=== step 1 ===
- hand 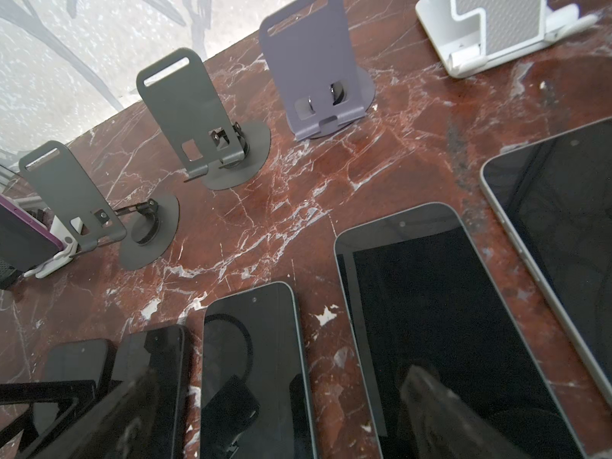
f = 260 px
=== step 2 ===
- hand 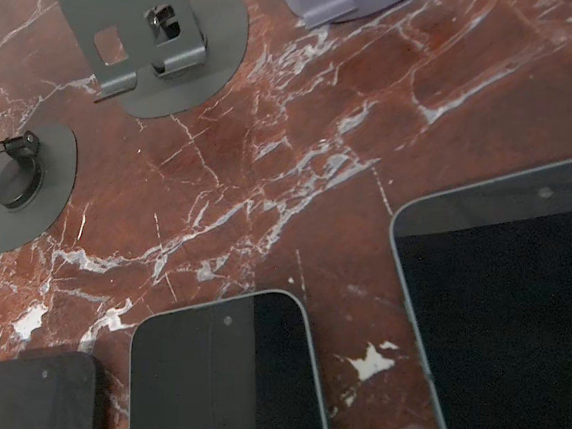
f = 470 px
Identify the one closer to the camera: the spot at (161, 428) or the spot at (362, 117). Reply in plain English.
The spot at (161, 428) is the nearer one.

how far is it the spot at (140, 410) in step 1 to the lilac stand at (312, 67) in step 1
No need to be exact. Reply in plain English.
That's roughly 0.21 meters.

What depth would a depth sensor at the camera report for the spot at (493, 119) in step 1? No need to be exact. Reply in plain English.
It's about 0.19 meters away.

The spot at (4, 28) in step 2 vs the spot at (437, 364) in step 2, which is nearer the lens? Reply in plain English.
Should be the spot at (437, 364) in step 2.

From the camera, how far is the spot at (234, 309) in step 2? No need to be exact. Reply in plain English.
The depth is 0.18 meters.

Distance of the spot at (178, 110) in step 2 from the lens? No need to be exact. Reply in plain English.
Close to 0.24 meters.

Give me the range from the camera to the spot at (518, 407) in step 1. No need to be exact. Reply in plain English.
Approximately 0.11 meters.

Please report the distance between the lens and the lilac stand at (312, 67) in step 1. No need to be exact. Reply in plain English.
Its depth is about 0.19 meters.

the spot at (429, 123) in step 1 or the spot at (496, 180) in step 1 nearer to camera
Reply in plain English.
The spot at (496, 180) in step 1 sits closer.

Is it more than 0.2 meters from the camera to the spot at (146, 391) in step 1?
No.

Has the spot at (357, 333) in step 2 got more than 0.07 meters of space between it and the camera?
Yes.

